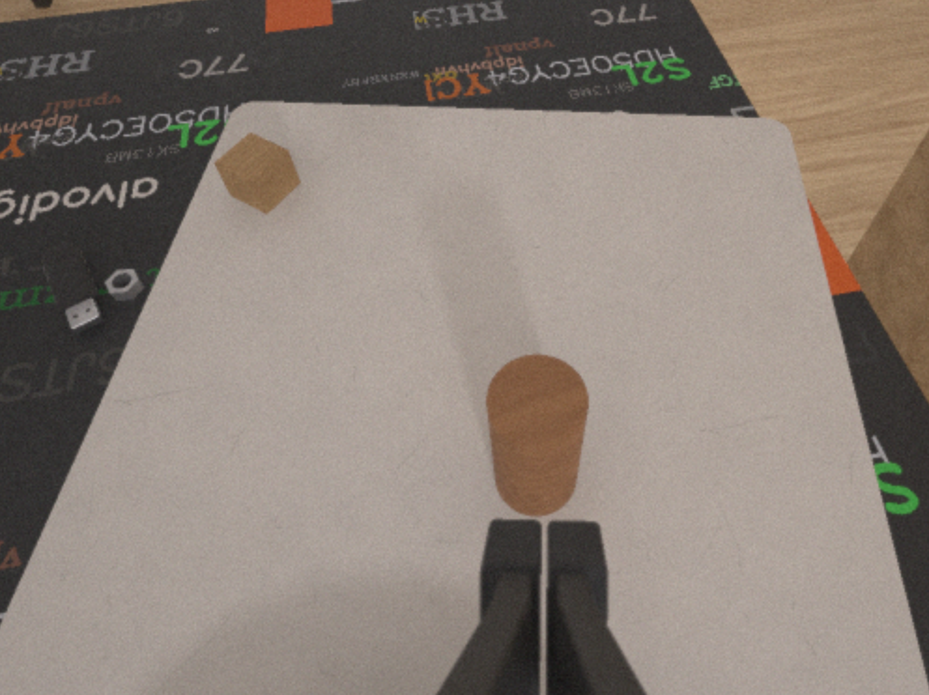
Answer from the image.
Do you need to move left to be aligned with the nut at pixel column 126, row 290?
yes

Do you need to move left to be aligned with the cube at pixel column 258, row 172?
yes

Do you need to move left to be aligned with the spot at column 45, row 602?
yes

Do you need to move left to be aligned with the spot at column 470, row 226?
yes

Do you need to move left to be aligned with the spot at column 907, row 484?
no

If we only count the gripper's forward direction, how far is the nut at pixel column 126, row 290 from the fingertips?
around 17.5cm

